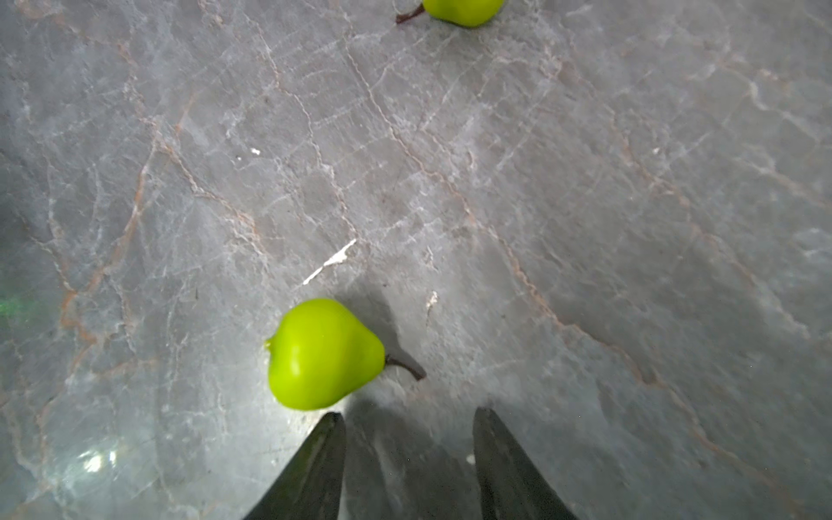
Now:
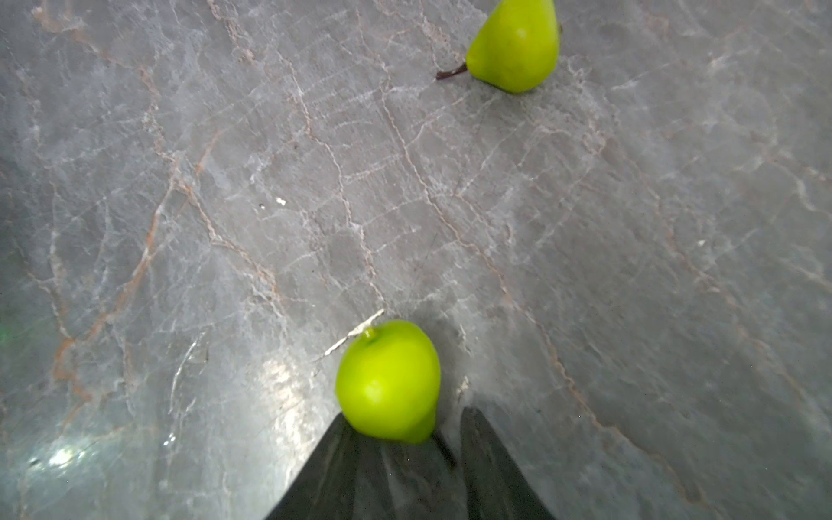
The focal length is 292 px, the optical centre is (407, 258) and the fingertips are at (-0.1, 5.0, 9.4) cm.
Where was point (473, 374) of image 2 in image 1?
[441, 289]
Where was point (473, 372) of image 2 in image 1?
[441, 288]
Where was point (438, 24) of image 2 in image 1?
out of view
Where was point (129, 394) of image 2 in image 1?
[129, 334]
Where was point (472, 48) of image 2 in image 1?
out of view
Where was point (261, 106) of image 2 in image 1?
[232, 66]
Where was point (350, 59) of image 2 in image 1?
[313, 13]
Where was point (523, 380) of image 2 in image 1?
[488, 290]
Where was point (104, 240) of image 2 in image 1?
[96, 202]
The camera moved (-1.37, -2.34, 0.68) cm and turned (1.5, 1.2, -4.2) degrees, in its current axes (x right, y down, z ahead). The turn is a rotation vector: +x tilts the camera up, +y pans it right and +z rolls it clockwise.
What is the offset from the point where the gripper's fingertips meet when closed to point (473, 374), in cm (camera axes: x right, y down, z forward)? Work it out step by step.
Match in image 1: (441, 289)
Lens distortion: small
Corrected for the turn = (441, 289) rotated by (-1.5, -1.2, 4.2) degrees = (432, 299)
Shift in y = 299 - 374 = -75 px
Pixels from centre = 299 - 258 = 41 px
Depth = (focal length * move down - pixels from centre * move ahead) / shift = (292 * (-2.34) - 41 * 0.68) / (-75) = (-683.28 - 27.88) / (-75) = -711.16 / (-75) = 9.5 cm
Right of the camera ~ 2.2 cm
Down from the camera ~ 3.5 cm
Offset = (right, down, depth) - fingertips = (2.2, 3.5, 9.5) - (-0.1, 5.0, 9.4) = (2.3, -1.5, 0.1) cm
Between the fingers? maybe
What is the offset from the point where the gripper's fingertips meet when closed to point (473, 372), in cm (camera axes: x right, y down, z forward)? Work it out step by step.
Match in image 1: (441, 288)
Lens distortion: small
Corrected for the turn = (441, 288) rotated by (-1.5, -1.2, 4.2) degrees = (432, 298)
Shift in y = 298 - 372 = -74 px
Pixels from centre = 298 - 258 = 40 px
Depth = (focal length * move down - pixels from centre * move ahead) / shift = (292 * (-2.34) - 40 * 0.68) / (-74) = (-683.28 - 27.2) / (-74) = -710.48 / (-74) = 9.6 cm
Right of the camera ~ 2.2 cm
Down from the camera ~ 3.5 cm
Offset = (right, down, depth) - fingertips = (2.2, 3.5, 9.6) - (-0.1, 5.0, 9.4) = (2.3, -1.5, 0.2) cm
Between the fingers? maybe
